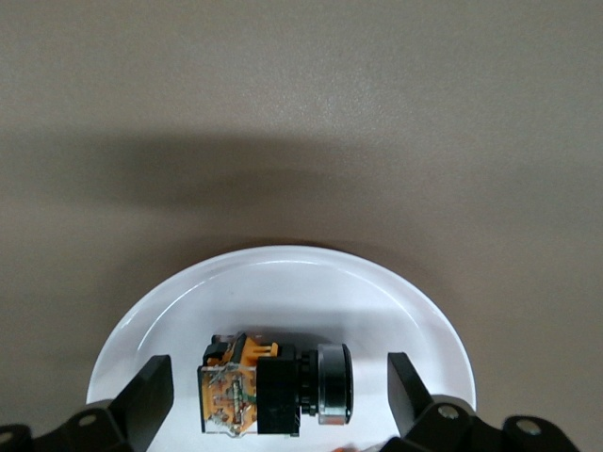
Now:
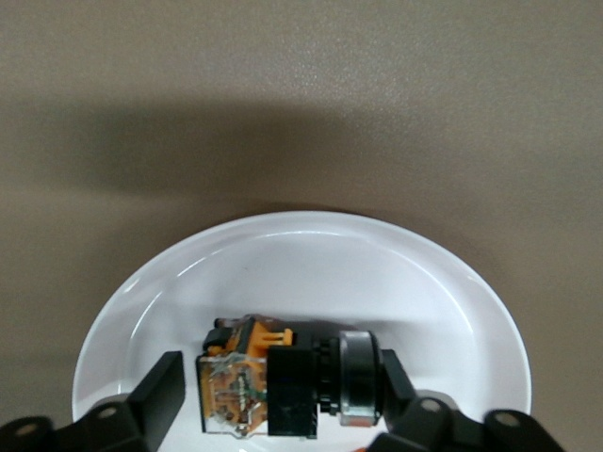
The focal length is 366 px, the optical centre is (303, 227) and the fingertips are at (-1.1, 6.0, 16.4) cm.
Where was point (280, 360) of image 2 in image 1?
[267, 369]
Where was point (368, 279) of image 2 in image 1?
[339, 299]
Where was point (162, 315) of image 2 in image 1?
[166, 330]
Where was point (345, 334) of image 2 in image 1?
[322, 347]
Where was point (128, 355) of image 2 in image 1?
[136, 365]
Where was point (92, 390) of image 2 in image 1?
[106, 395]
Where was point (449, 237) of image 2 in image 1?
[403, 262]
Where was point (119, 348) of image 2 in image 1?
[128, 359]
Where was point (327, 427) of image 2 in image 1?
[307, 425]
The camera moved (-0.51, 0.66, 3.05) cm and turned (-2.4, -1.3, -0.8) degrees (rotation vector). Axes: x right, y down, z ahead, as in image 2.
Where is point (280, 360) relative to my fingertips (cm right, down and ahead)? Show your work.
Same point in image 1: (267, 369)
Lens distortion: small, but the shift is too small to rely on once the turn is undone
Estimated depth ≈ 13.1 cm
Right of the camera = (x - centre x) × depth / focal length = (280 - 303) × 13.1 / 366 = -0.8 cm
Down from the camera = (y - centre y) × depth / focal length = (360 - 227) × 13.1 / 366 = 4.8 cm
Offset = (right, down, depth) - fingertips = (-0.8, 4.8, 13.1) - (-1.1, 6.0, 16.4) = (0.3, -1.2, -3.3) cm
If I closed now, would that point be between the fingertips? maybe
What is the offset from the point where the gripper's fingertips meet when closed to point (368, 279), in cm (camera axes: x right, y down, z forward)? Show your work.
Same point in image 1: (339, 299)
Lens distortion: small
Corrected for the turn = (339, 299) rotated by (2.4, 1.3, 0.8) degrees = (346, 284)
Shift in x = 346 - 368 = -22 px
Pixels from centre = 346 - 303 = 43 px
Depth = (focal length × move right - pixels from centre × move ahead) / shift = (366 × (-0.51) - 43 × 3.05) / (-22) = (-186.66 - 131.15) / (-22) = -317.81 / (-22) = 14.4 cm
Right of the camera = (x - centre x) × depth / focal length = (368 - 303) × 14.4 / 366 = 2.6 cm
Down from the camera = (y - centre y) × depth / focal length = (279 - 227) × 14.4 / 366 = 2.0 cm
Offset = (right, down, depth) - fingertips = (2.6, 2.0, 14.4) - (-1.1, 6.0, 16.4) = (3.7, -4.0, -2.0) cm
If I closed now, would that point be between the fingertips? no
